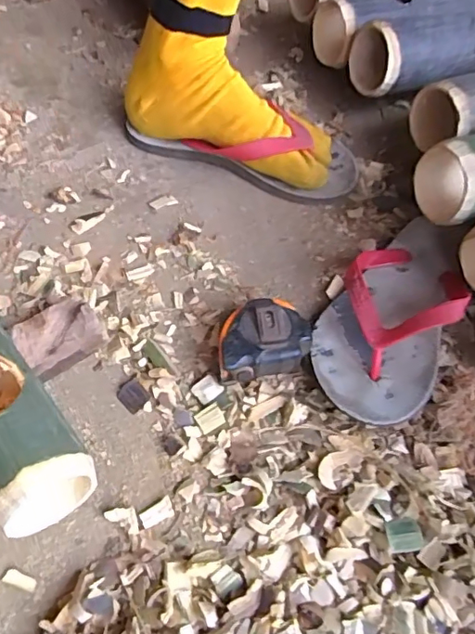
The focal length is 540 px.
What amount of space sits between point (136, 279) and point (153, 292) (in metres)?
0.020

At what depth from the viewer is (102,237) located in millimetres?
486

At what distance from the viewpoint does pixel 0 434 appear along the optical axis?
0.285 meters

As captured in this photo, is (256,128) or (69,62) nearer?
(256,128)

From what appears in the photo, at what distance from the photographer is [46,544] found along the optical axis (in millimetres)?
340

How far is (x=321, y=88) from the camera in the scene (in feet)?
2.175

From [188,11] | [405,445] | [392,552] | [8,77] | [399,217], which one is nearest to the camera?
[392,552]

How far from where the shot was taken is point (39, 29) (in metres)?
0.660

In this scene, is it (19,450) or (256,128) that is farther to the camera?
(256,128)

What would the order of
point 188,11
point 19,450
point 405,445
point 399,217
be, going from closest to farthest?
point 19,450, point 405,445, point 188,11, point 399,217

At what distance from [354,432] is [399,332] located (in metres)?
0.080

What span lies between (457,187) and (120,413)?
0.316m

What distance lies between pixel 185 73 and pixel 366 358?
0.297 m

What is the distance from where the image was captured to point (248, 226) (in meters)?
0.515

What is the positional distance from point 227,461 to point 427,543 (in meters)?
0.139

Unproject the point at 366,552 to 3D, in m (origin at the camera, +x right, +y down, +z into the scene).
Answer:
(0.084, 0.153, 0.346)

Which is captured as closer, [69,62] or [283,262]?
[283,262]

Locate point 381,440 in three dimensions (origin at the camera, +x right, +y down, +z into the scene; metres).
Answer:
(0.104, 0.090, 0.390)

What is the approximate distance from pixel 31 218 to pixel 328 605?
39.8 cm

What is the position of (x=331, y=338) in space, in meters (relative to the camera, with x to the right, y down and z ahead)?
(0.074, 0.017, 0.429)

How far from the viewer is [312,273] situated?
48.7cm

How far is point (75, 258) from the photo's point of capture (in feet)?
1.535

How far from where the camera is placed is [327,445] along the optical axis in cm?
38.6
